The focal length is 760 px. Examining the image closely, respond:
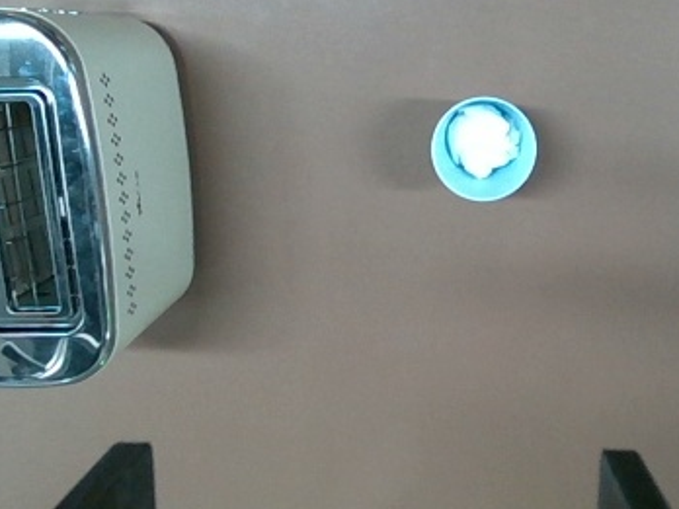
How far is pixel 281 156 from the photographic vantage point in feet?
2.148

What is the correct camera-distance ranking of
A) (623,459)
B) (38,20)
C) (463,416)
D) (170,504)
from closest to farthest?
(623,459)
(38,20)
(463,416)
(170,504)

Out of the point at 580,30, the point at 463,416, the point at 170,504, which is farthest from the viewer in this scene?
the point at 170,504

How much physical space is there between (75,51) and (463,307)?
1.217ft

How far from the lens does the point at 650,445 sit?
2.203 feet

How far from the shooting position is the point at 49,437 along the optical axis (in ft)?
2.518

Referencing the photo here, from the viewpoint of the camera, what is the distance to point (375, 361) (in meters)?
0.692

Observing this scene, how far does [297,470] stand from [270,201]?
0.853 ft

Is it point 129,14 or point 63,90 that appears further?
point 129,14

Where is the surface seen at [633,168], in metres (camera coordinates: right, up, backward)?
(0.246, 0.071, -0.607)

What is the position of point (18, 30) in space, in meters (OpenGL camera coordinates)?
(-0.195, 0.138, -0.478)

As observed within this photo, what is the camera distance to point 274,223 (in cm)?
67.2

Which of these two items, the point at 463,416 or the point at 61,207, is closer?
the point at 61,207

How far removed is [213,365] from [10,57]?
0.337 m

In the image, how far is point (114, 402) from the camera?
746 mm

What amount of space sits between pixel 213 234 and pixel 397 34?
0.781 feet

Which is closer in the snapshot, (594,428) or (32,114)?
(32,114)

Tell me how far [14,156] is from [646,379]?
1.748 feet

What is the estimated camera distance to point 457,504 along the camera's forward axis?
0.719 meters

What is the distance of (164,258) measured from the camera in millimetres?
605

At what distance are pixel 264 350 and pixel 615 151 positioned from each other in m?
0.357

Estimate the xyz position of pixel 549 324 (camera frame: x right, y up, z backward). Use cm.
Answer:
(18.5, -6.2, -65.6)

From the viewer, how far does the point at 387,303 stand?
676mm
